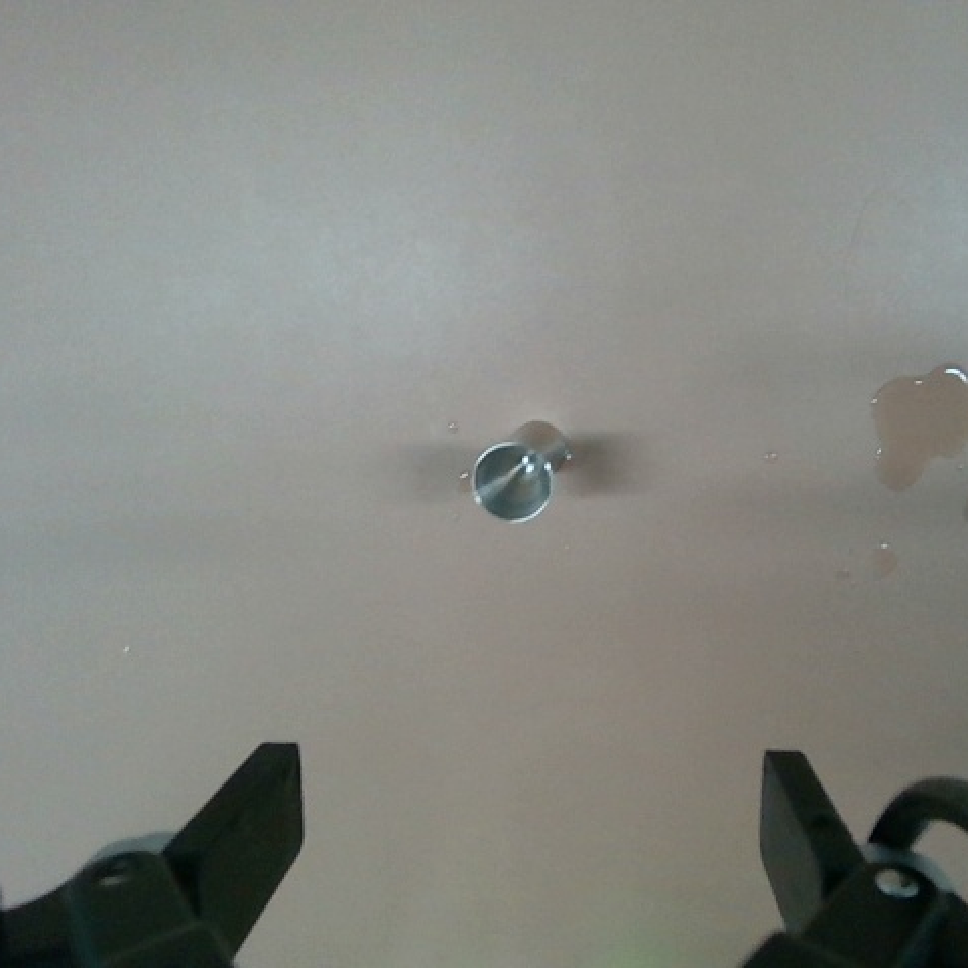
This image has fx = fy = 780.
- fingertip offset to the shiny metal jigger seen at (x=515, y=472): left 3.0 cm, then up 4.7 cm, then forward 31.1 cm
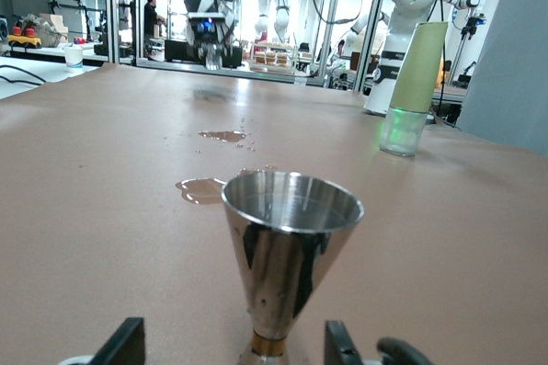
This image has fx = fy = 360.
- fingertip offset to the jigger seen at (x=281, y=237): right 1.8 cm, then up 5.9 cm, then back 5.7 cm
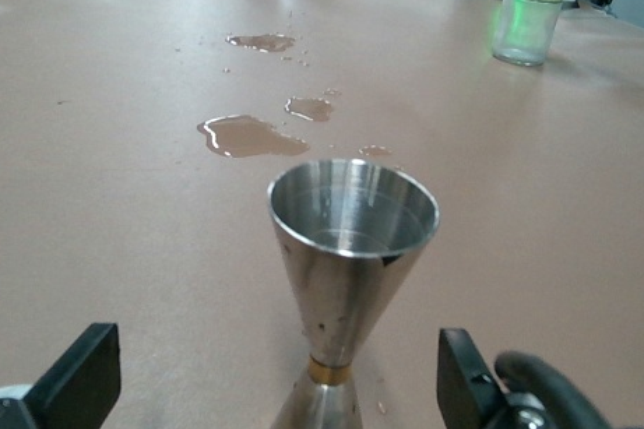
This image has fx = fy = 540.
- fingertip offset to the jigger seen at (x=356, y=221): right 2.4 cm, then up 4.0 cm, then forward 0.7 cm
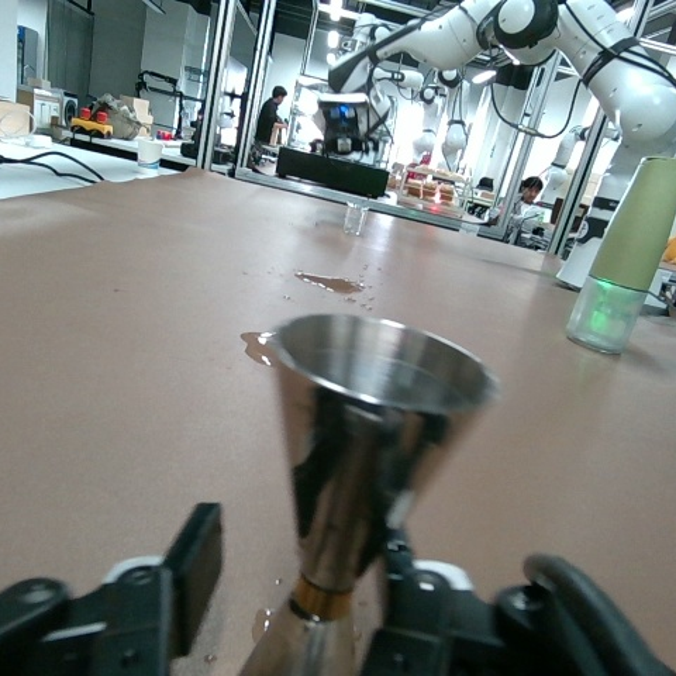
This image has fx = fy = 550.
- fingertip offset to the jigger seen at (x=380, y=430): right 2.0 cm, then up 5.2 cm, then back 6.0 cm
